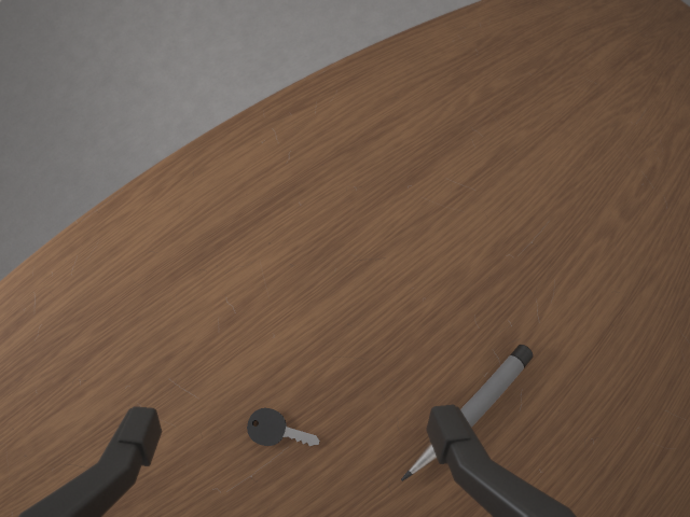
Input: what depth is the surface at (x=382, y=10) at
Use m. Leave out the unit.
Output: 1.544
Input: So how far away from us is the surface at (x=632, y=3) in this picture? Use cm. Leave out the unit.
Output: 50.4
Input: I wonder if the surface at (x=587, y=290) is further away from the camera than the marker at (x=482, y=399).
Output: yep
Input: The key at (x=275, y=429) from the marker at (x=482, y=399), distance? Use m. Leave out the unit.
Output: 0.124
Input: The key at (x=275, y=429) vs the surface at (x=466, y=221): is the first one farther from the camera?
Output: nope
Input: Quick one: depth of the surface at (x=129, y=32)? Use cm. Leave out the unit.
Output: 157.1
